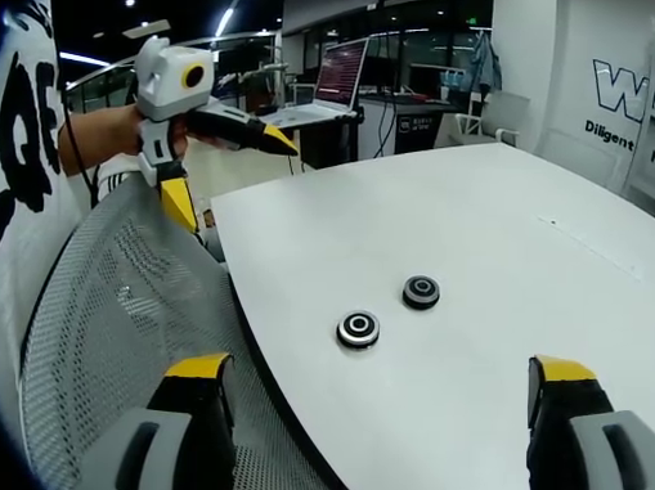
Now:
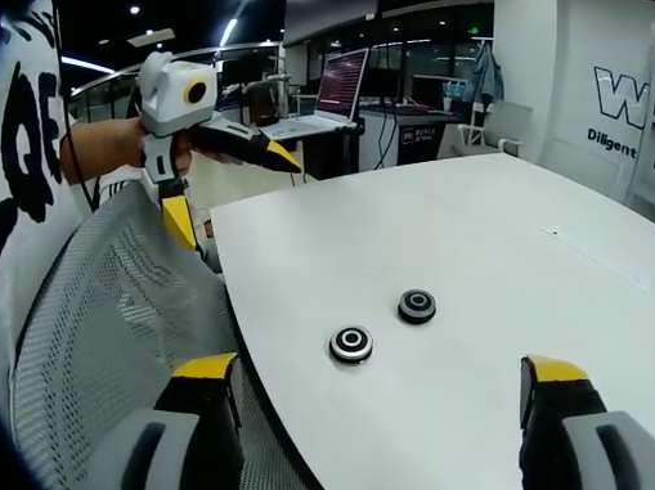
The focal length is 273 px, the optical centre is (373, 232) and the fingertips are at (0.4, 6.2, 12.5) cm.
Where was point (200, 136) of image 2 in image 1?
[196, 122]
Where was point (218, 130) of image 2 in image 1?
[214, 114]
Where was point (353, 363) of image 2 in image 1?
[360, 348]
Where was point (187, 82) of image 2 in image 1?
[185, 66]
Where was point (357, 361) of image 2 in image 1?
[364, 346]
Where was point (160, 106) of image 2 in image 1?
[157, 90]
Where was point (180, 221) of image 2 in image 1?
[181, 204]
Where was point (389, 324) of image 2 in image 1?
[394, 310]
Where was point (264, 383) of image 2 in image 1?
[272, 371]
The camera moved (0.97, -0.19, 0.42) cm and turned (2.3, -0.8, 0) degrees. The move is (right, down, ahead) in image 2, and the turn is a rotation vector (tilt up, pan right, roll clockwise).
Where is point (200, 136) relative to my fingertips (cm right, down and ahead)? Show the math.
Match in image 1: (196, 122)
Lens distortion: too large to triangulate
Estimated depth ~ 22.9 cm
Right of the camera ~ -18.0 cm
Down from the camera ~ -9.9 cm
From the fingertips = (right, down, depth) - fingertips = (-18.0, -9.9, 22.9) - (0.4, 6.2, 12.5) = (-18.4, -16.1, 10.4) cm
Between the fingers? no
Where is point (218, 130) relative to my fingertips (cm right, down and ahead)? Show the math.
Match in image 1: (214, 114)
Lens distortion: too large to triangulate
Estimated depth ~ 23.2 cm
Right of the camera ~ -15.9 cm
Down from the camera ~ -10.4 cm
From the fingertips = (right, down, depth) - fingertips = (-15.9, -10.4, 23.2) - (0.4, 6.2, 12.5) = (-16.3, -16.6, 10.7) cm
Between the fingers? no
